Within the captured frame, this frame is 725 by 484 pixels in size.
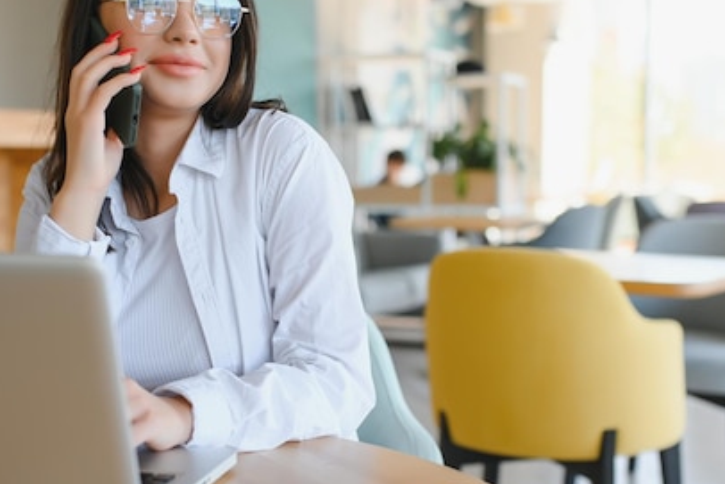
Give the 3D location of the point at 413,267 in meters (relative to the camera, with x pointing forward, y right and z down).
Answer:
(7.23, 0.33, 0.16)

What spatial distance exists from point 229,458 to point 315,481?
10cm

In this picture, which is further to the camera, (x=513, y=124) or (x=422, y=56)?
(x=513, y=124)

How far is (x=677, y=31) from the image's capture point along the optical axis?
1231cm

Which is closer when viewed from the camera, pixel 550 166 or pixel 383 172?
pixel 383 172

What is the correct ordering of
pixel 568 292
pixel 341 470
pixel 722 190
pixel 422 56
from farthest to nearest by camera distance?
pixel 722 190 → pixel 422 56 → pixel 568 292 → pixel 341 470

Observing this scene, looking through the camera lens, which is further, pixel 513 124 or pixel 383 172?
pixel 513 124

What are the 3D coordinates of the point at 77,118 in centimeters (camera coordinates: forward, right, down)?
(145, -37, -16)

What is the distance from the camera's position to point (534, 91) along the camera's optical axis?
13063mm

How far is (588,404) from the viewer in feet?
9.43

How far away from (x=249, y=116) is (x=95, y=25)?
0.25 meters

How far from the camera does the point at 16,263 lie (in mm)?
887

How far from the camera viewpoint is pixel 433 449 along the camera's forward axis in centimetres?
166

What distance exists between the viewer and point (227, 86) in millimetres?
1616

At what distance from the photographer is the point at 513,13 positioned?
12.2 m

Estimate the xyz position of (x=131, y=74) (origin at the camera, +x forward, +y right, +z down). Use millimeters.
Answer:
(1439, -300, -218)

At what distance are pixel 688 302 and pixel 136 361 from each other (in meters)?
2.99

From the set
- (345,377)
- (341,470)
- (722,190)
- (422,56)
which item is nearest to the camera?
(341,470)

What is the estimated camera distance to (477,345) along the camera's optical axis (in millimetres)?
2954

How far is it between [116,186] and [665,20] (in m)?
11.6

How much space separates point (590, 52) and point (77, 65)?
11940 millimetres

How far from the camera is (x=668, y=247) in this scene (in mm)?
4287

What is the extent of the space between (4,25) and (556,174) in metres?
6.74
